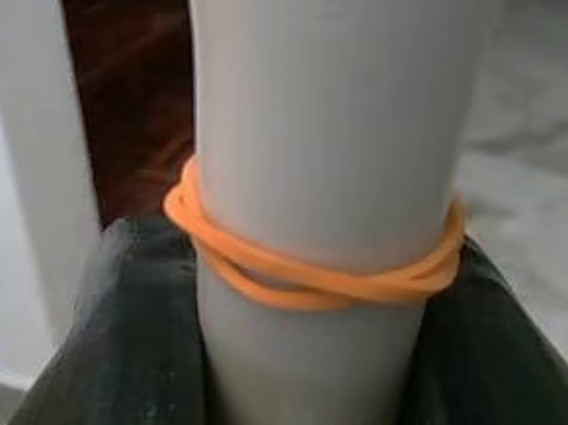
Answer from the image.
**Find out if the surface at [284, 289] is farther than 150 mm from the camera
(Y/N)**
N

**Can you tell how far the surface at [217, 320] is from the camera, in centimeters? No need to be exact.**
Maybe 7 cm.

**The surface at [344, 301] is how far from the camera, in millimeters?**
Estimated at 62 mm.

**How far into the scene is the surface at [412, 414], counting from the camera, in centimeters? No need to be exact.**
Approximately 8 cm.

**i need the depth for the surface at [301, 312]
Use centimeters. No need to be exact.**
I'd say 6 cm.

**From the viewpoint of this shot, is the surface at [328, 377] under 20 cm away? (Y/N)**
Y

